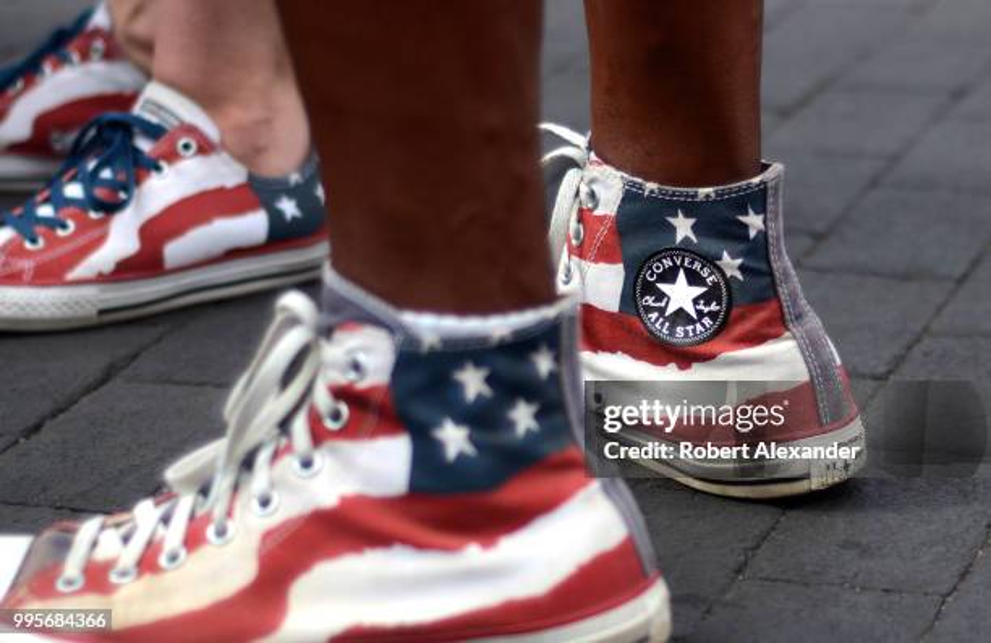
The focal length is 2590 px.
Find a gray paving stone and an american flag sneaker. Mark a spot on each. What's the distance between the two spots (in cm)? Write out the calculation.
Gray paving stone: pixel (871, 536), depth ≈ 133.6 cm
American flag sneaker: pixel (703, 326), depth ≈ 138.7 cm
Difference across the image ≈ 13.6 cm
Depth difference = 138.7 - 133.6 = 5.1 cm
Total distance = √(difference across the image² + depth difference²) = √(13.6² + 5.1²) = 14.5 cm
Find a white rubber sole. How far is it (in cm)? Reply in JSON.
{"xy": [773, 468], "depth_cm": 136.7}
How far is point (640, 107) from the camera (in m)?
1.385
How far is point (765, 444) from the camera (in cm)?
137.2
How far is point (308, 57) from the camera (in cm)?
113.7
